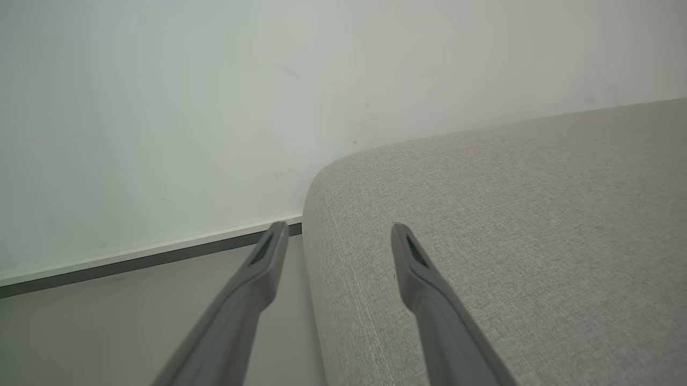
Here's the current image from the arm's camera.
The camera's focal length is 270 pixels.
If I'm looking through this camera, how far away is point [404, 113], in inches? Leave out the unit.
24.9
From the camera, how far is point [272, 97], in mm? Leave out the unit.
543
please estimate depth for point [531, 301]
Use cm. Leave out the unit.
17.4
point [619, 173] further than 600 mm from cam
no
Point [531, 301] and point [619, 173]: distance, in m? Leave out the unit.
0.205
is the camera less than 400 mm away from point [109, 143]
no
